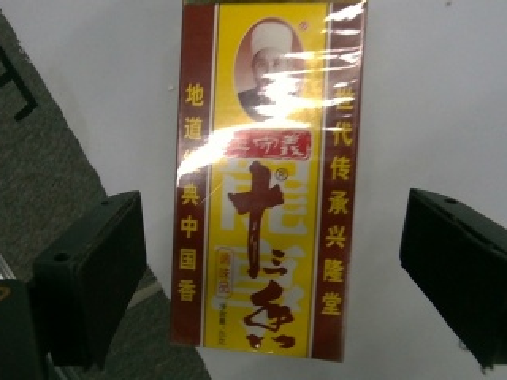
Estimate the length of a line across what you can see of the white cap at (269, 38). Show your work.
Physical size ≈ 1.2 cm
Opposite edges: (252, 38), (290, 38)
Apparent size = 290 − 252 = 38 px
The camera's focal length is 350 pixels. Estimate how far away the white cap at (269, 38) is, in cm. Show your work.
Depth = focal length × physical size ÷ apparent size = 350 × 1.2 ÷ 38 = 11.1 cm
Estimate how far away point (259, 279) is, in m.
0.113
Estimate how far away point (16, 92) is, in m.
0.821
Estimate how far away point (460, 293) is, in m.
0.076
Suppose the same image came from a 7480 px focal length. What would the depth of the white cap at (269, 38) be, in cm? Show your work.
Depth = focal length × physical size ÷ apparent size = 7480 × 1.2 ÷ 38 = 236.2 cm
